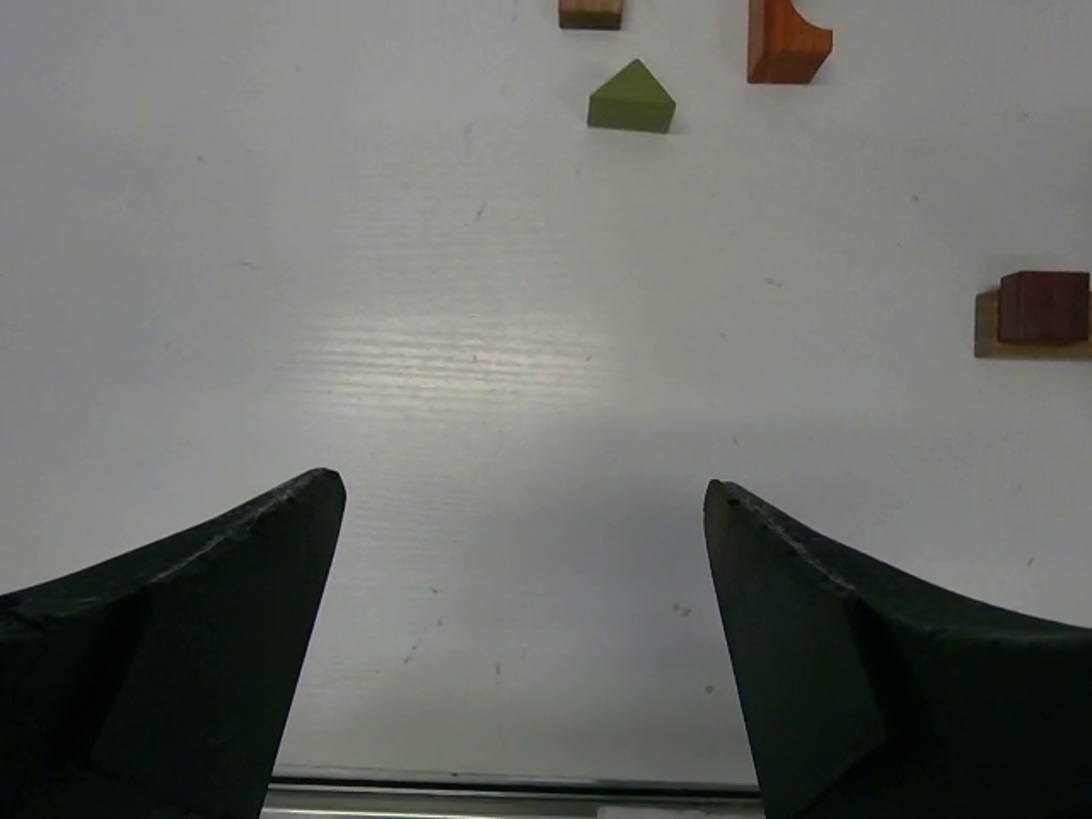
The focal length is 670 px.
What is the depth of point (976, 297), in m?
0.312
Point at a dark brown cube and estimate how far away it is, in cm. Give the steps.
Pixel: (1041, 306)
Edge pixels: (1044, 272), (1044, 343)
Size in pixels = 343 - 272 = 71 px
Actual size ≈ 3.1 cm
Distance from the camera = focal length × actual size / size in pixels = 670 × 3.1 / 71 = 29.3 cm
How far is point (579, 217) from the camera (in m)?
0.319
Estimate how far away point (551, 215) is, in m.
0.320
